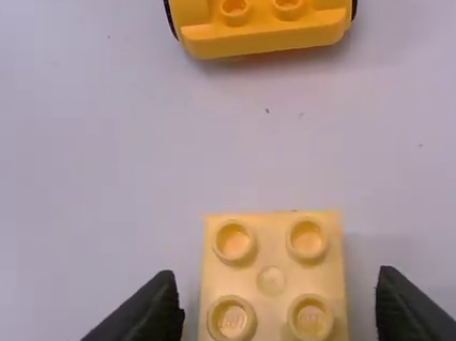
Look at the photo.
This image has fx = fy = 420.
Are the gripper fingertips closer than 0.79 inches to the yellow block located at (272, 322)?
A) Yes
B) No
A
